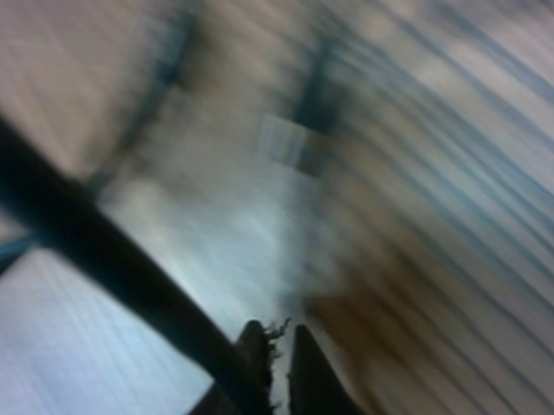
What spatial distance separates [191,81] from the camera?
115 millimetres

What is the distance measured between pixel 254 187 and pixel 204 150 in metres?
0.02

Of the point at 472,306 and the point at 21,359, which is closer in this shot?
the point at 472,306

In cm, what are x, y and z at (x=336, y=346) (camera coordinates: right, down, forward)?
(1.8, 4.1, 11.1)

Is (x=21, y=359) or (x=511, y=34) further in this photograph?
(x=21, y=359)

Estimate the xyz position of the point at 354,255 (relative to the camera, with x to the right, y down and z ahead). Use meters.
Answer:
(0.023, 0.014, 0.108)

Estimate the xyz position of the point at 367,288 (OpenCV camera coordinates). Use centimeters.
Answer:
(2.6, 2.4, 10.8)

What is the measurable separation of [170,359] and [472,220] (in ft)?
0.33

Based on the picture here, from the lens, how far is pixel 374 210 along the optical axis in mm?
107

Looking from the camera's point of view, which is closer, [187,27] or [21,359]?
[187,27]

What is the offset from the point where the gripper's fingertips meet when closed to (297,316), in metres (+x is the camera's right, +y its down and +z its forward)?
(0.004, -0.001, 0.018)

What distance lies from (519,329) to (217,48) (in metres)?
0.12

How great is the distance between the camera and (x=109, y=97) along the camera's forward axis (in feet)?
0.40

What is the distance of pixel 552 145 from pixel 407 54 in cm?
4.5

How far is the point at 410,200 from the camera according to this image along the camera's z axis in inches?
4.11

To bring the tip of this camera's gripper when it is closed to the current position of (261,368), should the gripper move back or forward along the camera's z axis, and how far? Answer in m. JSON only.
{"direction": "back", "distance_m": 0.023}

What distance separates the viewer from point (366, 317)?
10.9 cm

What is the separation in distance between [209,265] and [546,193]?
9.8 centimetres

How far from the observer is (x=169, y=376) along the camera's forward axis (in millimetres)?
123

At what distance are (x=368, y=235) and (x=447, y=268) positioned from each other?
0.02 m

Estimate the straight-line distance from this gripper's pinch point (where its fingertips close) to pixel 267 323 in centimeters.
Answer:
2.1

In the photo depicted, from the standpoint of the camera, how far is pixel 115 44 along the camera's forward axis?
0.12 m

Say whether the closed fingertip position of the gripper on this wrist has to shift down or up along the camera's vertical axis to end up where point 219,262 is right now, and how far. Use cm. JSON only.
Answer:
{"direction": "up", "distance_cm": 1.7}

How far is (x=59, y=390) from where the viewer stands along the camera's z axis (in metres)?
0.13

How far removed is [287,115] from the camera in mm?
110
